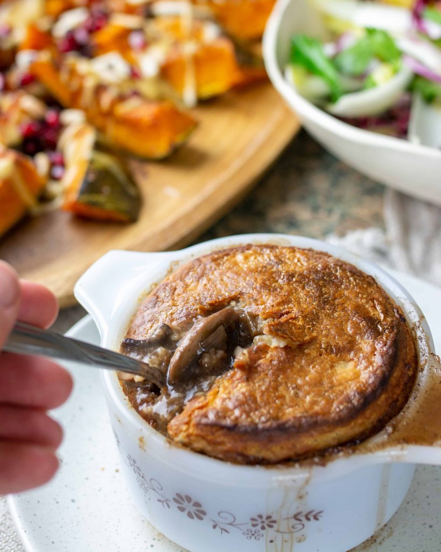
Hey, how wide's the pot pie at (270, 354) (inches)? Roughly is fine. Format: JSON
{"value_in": 4}

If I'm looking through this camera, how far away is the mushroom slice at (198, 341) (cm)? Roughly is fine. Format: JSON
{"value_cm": 34}

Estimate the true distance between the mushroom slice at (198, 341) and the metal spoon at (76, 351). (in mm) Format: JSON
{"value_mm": 50}

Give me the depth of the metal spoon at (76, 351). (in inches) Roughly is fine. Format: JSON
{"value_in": 12}

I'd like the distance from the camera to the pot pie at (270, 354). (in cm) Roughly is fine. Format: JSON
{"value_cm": 34}

